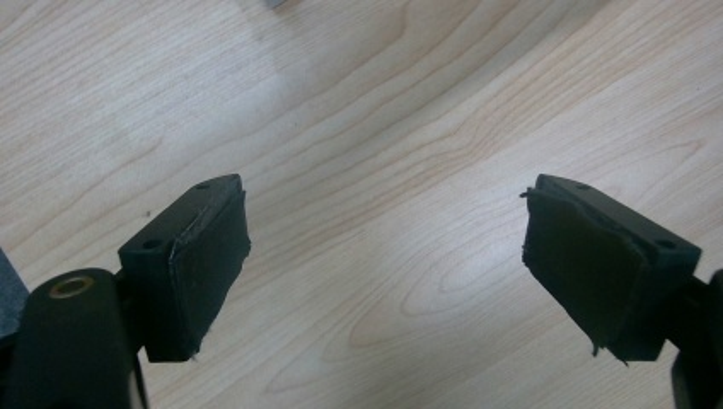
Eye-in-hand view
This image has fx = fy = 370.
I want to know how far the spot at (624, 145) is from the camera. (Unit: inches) 7.3 in.
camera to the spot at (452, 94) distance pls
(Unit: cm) 18.1 cm.
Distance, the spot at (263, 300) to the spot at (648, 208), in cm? 19.8 cm.
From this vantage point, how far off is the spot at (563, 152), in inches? 7.2 in.
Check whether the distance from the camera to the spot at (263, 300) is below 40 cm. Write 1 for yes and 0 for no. 1
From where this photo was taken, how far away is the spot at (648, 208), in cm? 18.6 cm.
